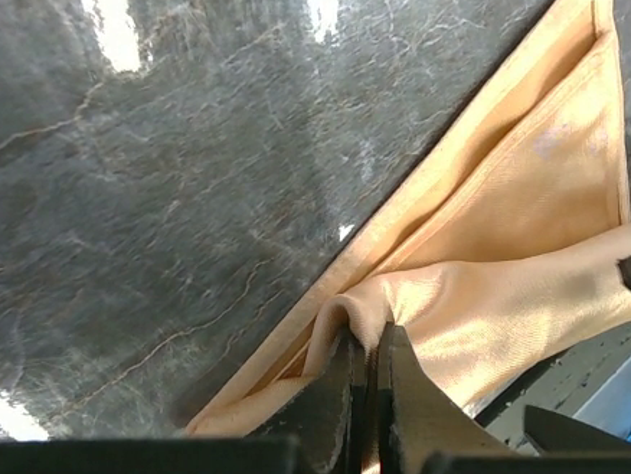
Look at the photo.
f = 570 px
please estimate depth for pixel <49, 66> 8.1 cm
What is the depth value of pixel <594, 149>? 18.8 cm
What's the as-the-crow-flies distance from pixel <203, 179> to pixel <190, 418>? 6.2 cm
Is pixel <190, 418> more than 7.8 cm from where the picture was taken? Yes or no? yes
